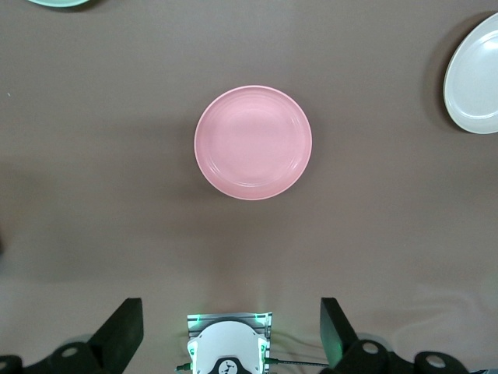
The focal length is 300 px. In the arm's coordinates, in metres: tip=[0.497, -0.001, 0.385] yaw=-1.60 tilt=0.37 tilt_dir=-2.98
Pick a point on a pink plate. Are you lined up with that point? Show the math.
Pink plate: pixel (253, 132)
Where the gripper would land: (227, 128)
Error right in the picture ~ 0.044 m
Error up in the picture ~ -0.011 m
Picture right, in the arm's axes = (cos(yaw), sin(yaw)) = (cos(-1.60), sin(-1.60)) = (-0.029, -1.000)
Picture up, in the arm's axes = (-sin(yaw), cos(yaw)) = (1.000, -0.029)
Move = error right * picture right + error up * picture up = 0.044 * (-0.029, -1.000) + (-0.011) * (1.000, -0.029) = (-0.012, -0.044) m
New position = tip + move = (0.497, -0.001) + (-0.012, -0.044) = (0.485, -0.045) m
Length of the move = sqrt((-0.012)**2 + (-0.044)**2) = 0.046 m
Lined up (within 0.02 m)? 0.046 >= 0.02, so no
